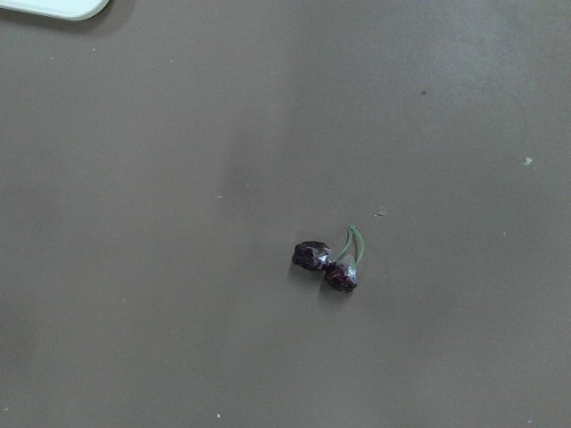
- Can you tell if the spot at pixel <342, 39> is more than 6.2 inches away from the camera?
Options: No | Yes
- Yes
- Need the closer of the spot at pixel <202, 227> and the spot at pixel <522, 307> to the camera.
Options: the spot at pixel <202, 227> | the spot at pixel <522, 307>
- the spot at pixel <522, 307>
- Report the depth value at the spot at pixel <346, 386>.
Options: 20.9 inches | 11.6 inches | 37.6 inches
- 11.6 inches
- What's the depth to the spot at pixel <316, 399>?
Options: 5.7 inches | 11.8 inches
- 11.8 inches
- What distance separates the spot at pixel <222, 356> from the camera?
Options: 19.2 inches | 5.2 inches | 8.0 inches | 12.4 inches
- 12.4 inches
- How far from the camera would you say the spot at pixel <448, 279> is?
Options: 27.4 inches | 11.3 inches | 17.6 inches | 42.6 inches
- 11.3 inches
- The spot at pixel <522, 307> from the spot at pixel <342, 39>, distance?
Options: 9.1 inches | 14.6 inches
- 9.1 inches
